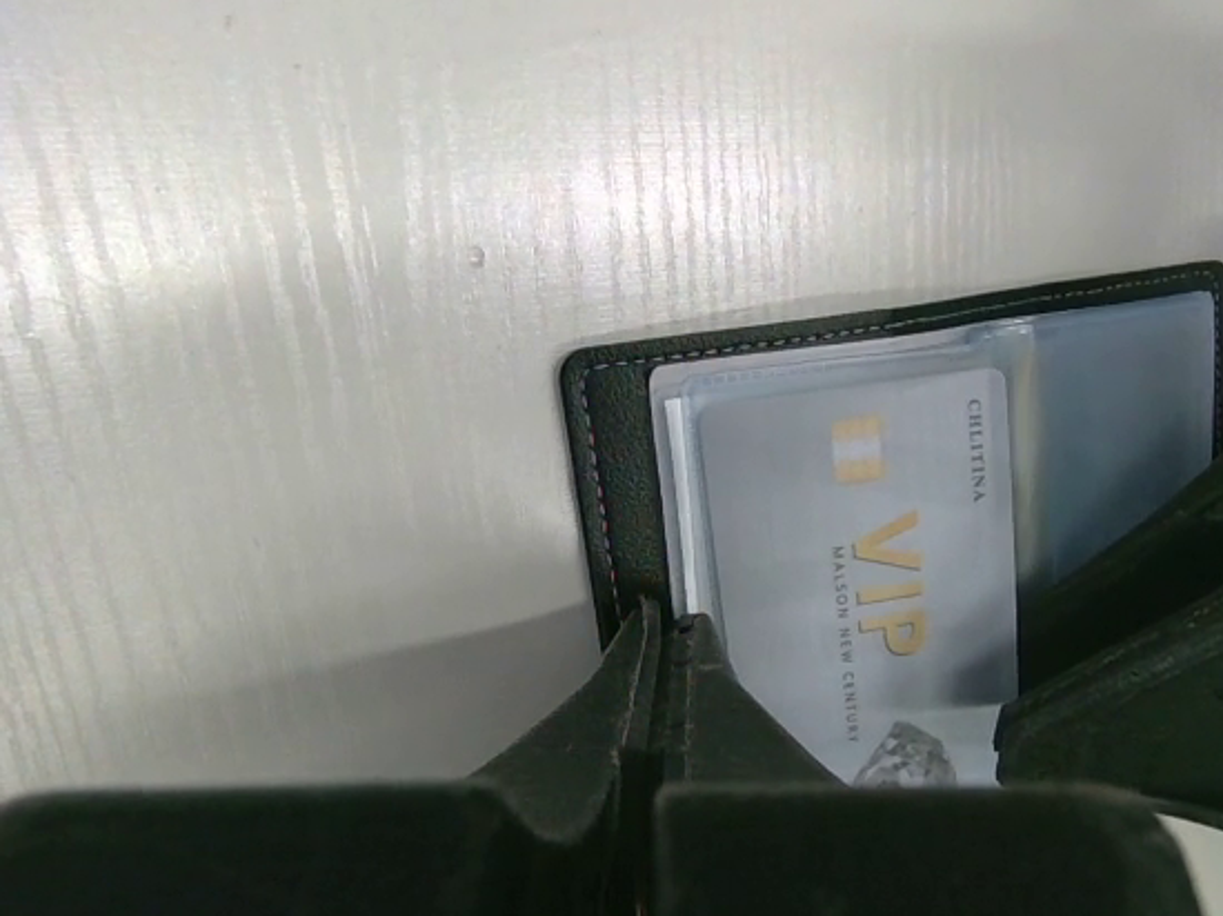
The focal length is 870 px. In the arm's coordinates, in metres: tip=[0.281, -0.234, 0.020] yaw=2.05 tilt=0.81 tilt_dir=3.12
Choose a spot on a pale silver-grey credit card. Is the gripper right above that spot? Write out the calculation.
Pale silver-grey credit card: pixel (861, 496)
Spot straight below the gripper: (663, 622)
Offset right in the image ≈ 0.033 m
Offset up in the image ≈ 0.021 m
Image right, in the arm's axes = (cos(yaw), sin(yaw)) = (cos(2.05), sin(2.05)) = (-0.461, 0.887)
Image up, in the arm's axes = (-sin(yaw), cos(yaw)) = (-0.887, -0.461)
Move = offset right * image right + offset up * image up = 0.033 * (-0.461, 0.887) + 0.021 * (-0.887, -0.461) = (-0.034, 0.020) m
Goal = tip + move = (0.281, -0.234) + (-0.034, 0.020) = (0.247, -0.214) m
Length of the move = sqrt((-0.034)^2 + 0.020^2) = 0.039 m
Lined up (within 0.02 m)? 0.039 >= 0.02, so no
